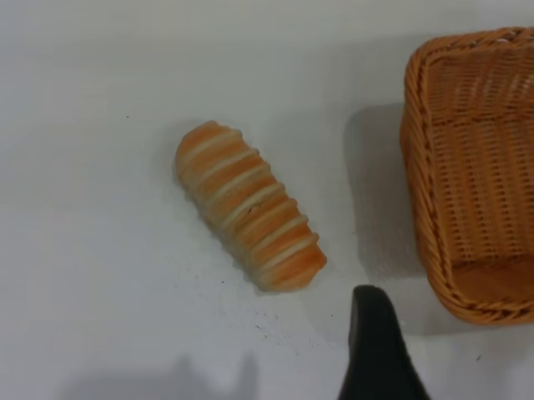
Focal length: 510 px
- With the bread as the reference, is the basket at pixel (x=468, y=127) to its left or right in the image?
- right
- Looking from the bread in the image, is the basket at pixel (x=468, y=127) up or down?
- up
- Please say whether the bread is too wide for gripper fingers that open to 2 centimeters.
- yes
